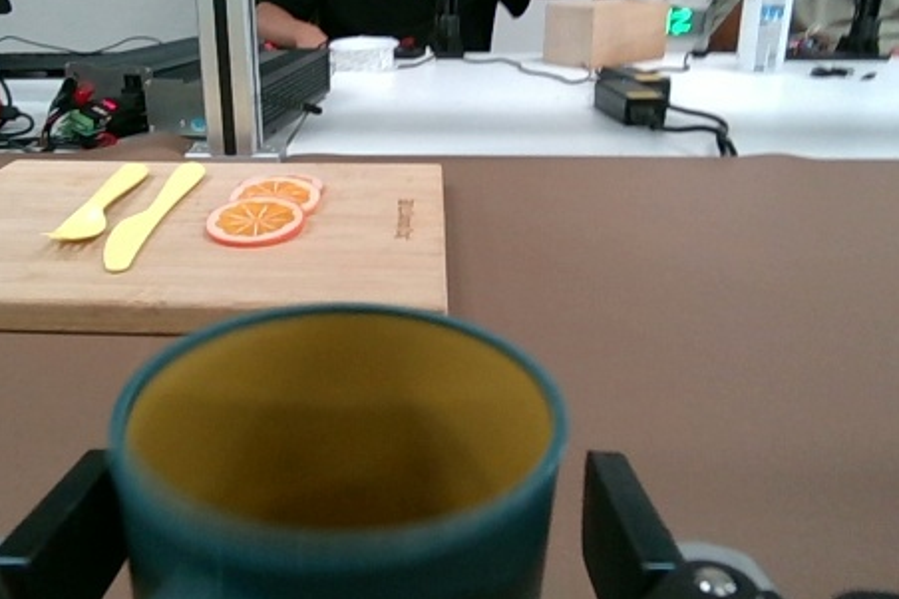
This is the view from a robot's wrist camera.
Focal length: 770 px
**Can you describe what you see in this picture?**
A teal cup with a yellowish inside is between two black gripper fingers, with a wooden board holding toy-like utensils and citrus slices on a brown surface behind it, and a white table with electronics and a person in the background.

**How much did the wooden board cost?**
I can't tell from the photo.

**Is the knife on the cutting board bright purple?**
No, the knife on the cutting board is pale yellow.

